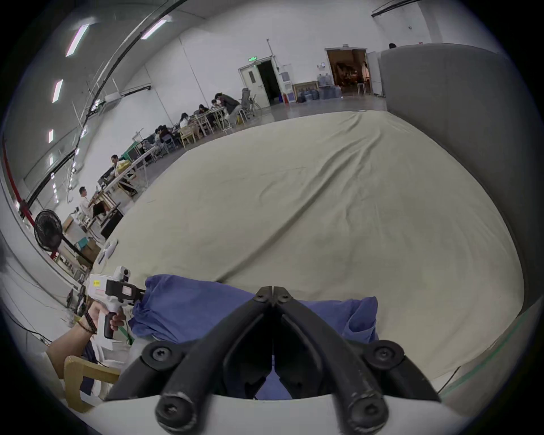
true distance point column 363, row 287 to point column 197, row 125 ... 19.7 feet
point column 158, row 165 observed depth ... 15.2 feet
point column 363, row 287 camera depth ... 0.8 feet
depth difference (point column 197, row 125 farther than point column 371, row 262) ... 14.0 feet
depth at point column 339, row 283 ... 0.8 feet
depth to point column 312, row 96 ... 15.0 feet
lens-to-point column 198, row 136 distance ... 15.6 feet
